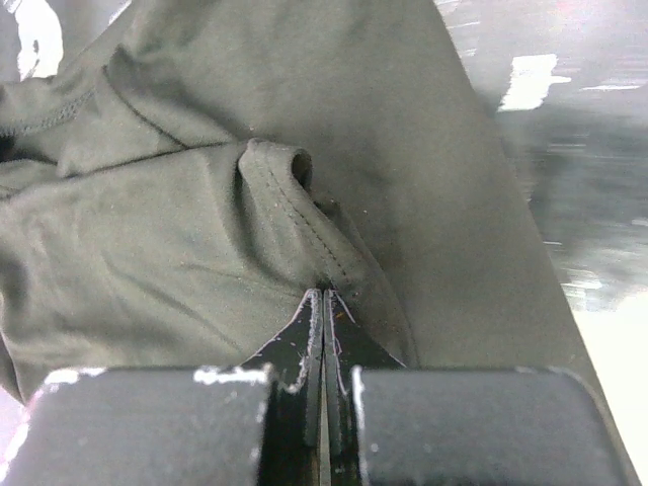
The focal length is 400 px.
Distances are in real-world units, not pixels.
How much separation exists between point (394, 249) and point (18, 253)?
0.647 feet

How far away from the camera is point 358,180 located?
142 mm

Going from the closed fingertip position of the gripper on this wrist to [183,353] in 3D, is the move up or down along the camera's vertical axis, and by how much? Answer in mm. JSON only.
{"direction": "down", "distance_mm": 28}

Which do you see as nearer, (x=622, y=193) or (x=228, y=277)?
(x=622, y=193)

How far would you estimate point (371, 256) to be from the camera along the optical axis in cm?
14.2

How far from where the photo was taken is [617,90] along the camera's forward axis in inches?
4.39

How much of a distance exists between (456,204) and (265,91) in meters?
0.080

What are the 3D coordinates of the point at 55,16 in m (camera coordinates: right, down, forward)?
(-0.121, -0.102, 0.174)

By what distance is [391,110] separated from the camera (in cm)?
13.4

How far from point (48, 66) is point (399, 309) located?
193mm

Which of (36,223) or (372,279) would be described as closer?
(372,279)

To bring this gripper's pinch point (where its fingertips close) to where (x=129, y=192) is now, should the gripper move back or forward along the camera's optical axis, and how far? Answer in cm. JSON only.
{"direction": "forward", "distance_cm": 1.9}

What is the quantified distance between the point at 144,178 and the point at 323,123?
79 millimetres

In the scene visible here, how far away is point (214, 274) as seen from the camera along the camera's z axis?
160 mm

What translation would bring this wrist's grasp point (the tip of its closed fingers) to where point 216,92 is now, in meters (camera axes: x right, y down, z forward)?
(-0.042, -0.079, 0.004)

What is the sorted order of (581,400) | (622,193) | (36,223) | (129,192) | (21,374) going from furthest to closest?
(21,374)
(36,223)
(129,192)
(622,193)
(581,400)

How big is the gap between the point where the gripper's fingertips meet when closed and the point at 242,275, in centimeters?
3.2

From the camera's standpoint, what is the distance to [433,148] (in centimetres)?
13.1

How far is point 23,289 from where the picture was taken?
0.696 ft

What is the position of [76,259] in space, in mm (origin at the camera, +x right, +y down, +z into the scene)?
(-122, 6, 190)

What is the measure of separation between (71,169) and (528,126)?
19.2cm

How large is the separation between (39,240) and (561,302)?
0.233 meters

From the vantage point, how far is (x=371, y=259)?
14.2cm

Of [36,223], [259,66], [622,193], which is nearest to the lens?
[622,193]

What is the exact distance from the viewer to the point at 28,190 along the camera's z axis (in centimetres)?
19.2

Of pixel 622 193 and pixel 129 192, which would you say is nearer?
pixel 622 193

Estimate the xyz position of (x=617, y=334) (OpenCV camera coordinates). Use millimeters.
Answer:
(91, 27, 123)
